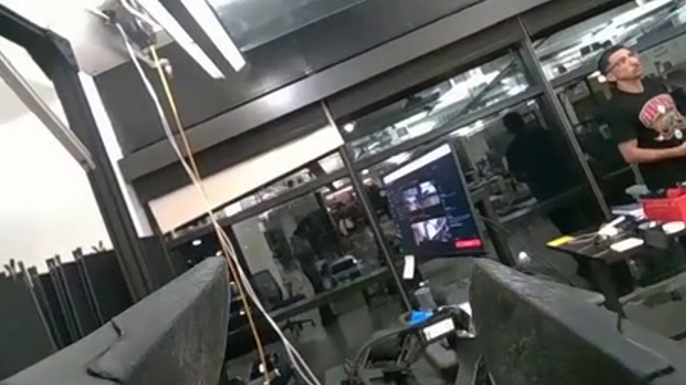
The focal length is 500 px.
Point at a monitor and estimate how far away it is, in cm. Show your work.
Location: (428, 196)
Endpoints: (415, 160), (447, 255)
Apparent size = sqrt((447 - 415)**2 + (255 - 160)**2) = 100 px
Actual size ~ 29.5 cm
Distance = focal length * actual size / apparent size = 500 * 29.5 / 100 = 147.5 cm
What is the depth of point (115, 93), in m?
3.61
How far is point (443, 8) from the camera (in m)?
3.58
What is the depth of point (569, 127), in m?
3.64
